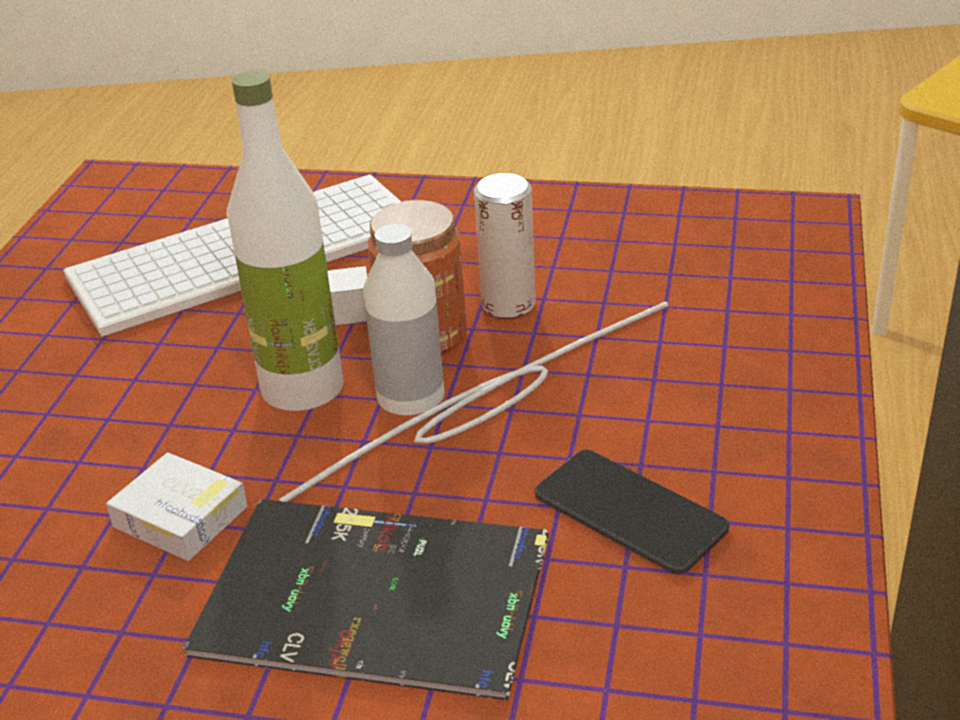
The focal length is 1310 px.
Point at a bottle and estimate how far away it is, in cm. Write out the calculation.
Position in the image: (403, 326)
Edges: (367, 322), (437, 316)
Span in pixels = √((437 - 367)² + (322 - 316)²) = 70 px
True span ≈ 5.9 cm
Depth = focal length · true span / span in pixels = 1310 · 5.9 / 70 = 110.4 cm
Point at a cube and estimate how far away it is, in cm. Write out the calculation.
Position in the image: (348, 295)
Edges: (346, 269), (353, 322)
Span in pixels = √((353 - 346)² + (322 - 269)²) = 53 px
True span ≈ 5.2 cm
Depth = focal length · true span / span in pixels = 1310 · 5.2 / 53 = 128.5 cm
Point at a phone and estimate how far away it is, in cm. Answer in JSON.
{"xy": [633, 511], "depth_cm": 103.0}
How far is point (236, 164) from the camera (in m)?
3.132
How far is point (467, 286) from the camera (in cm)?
132.5
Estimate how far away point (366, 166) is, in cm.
308.6
